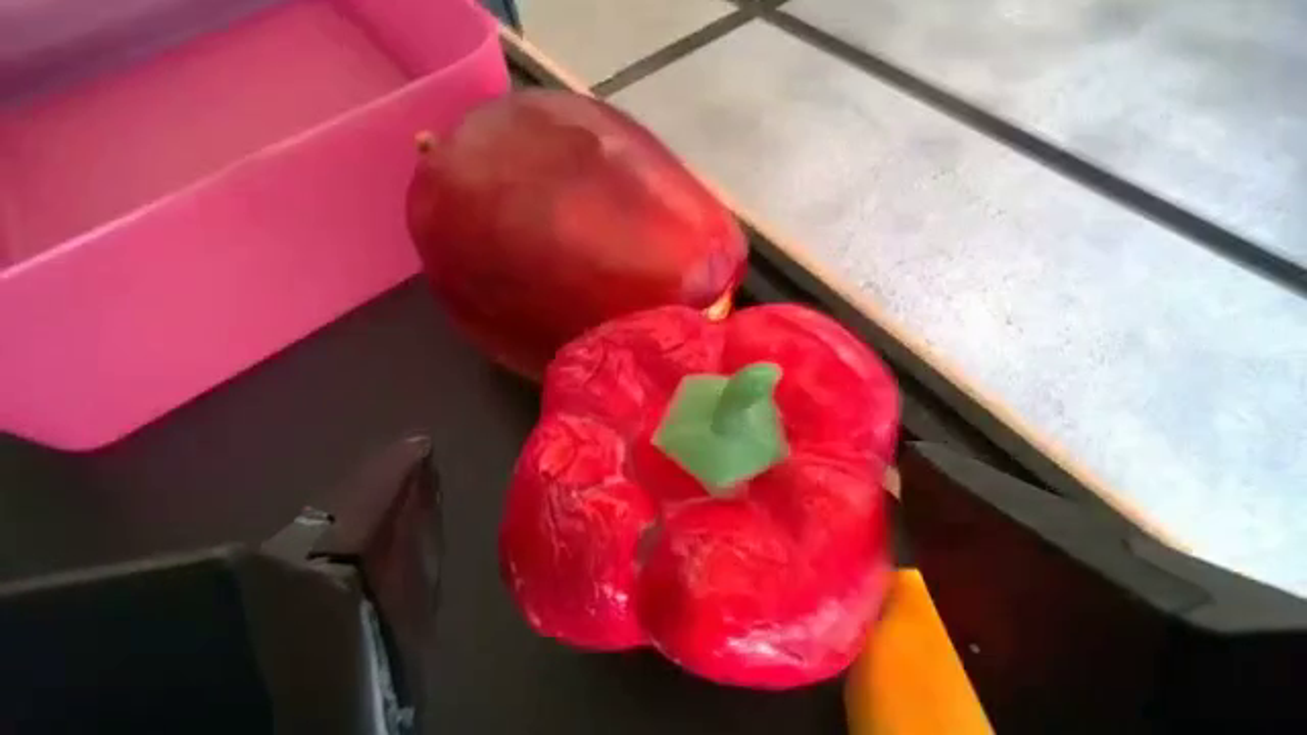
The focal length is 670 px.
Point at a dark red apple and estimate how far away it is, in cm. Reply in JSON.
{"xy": [568, 221], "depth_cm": 15.9}
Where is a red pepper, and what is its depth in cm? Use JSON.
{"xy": [705, 488], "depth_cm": 10.4}
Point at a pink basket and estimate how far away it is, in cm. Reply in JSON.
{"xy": [227, 307], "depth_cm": 19.6}
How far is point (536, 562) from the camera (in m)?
0.107
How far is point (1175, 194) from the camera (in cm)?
131.3
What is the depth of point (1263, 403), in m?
1.048
